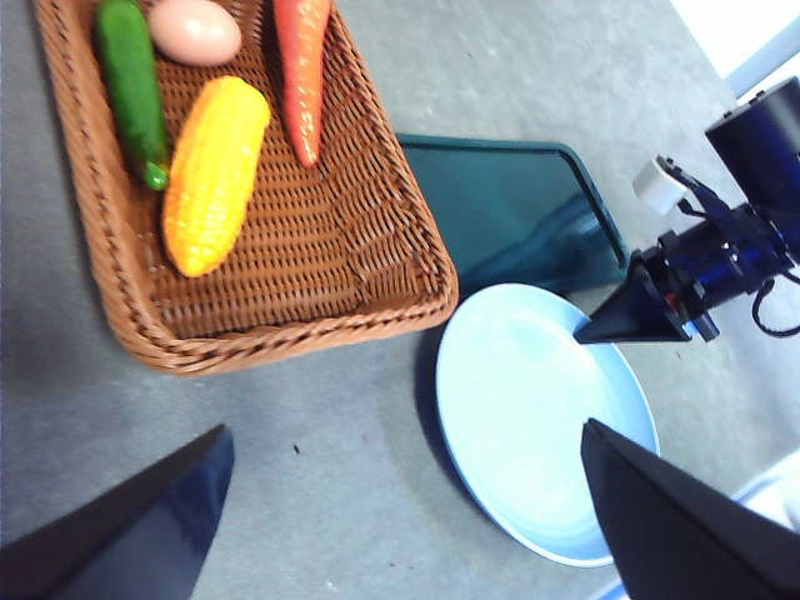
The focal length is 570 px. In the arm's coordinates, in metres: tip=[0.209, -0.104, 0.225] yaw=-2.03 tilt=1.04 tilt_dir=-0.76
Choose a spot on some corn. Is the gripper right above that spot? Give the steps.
Corn: at (215, 173)
Where the gripper would land: (219, 585)
Gap right in the image ≈ -0.051 m
Gap up in the image ≈ 0.191 m
Image right, in the arm's axes = (cos(yaw), sin(yaw)) = (cos(-2.03), sin(-2.03)) = (-0.443, -0.896)
Image up, in the arm's axes = (-sin(yaw), cos(yaw)) = (0.896, -0.443)
Move = gap right × image right + gap up × image up = -0.051 × (-0.443, -0.896) + 0.191 × (0.896, -0.443) = (0.194, -0.039) m
Goal = tip + move = (0.209, -0.104) + (0.194, -0.039) = (0.403, -0.143) m
Length of the move = √(0.194² + (-0.039)²) = 0.198 m
Lined up (within 0.02 m)? 0.198 ≥ 0.02, so no
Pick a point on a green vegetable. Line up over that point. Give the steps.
Green vegetable: at (131, 88)
Where the gripper would land: (219, 585)
Gap right in the image ≈ -0.107 m
Gap up in the image ≈ 0.250 m
Image right, in the arm's axes = (cos(yaw), sin(yaw)) = (cos(-2.03), sin(-2.03)) = (-0.443, -0.896)
Image up, in the arm's axes = (-sin(yaw), cos(yaw)) = (0.896, -0.443)
Move = gap right × image right + gap up × image up = -0.107 × (-0.443, -0.896) + 0.250 × (0.896, -0.443) = (0.271, -0.015) m
Goal = tip + move = (0.209, -0.104) + (0.271, -0.015) = (0.480, -0.119) m
Length of the move = √(0.271² + (-0.015)²) = 0.271 m
Lined up already (within 0.02 m)? 0.271 ≥ 0.02, so no
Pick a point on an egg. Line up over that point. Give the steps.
Egg: at (195, 30)
Where the gripper would land: (219, 585)
Gap right in the image ≈ -0.085 m
Gap up in the image ≈ 0.314 m
Image right, in the arm's axes = (cos(yaw), sin(yaw)) = (cos(-2.03), sin(-2.03)) = (-0.443, -0.896)
Image up, in the arm's axes = (-sin(yaw), cos(yaw)) = (0.896, -0.443)
Move = gap right × image right + gap up × image up = -0.085 × (-0.443, -0.896) + 0.314 × (0.896, -0.443) = (0.319, -0.063) m
Goal = tip + move = (0.209, -0.104) + (0.319, -0.063) = (0.528, -0.167) m
Length of the move = √(0.319² + (-0.063)²) = 0.325 m
Lined up already (within 0.02 m)? 0.325 ≥ 0.02, so no
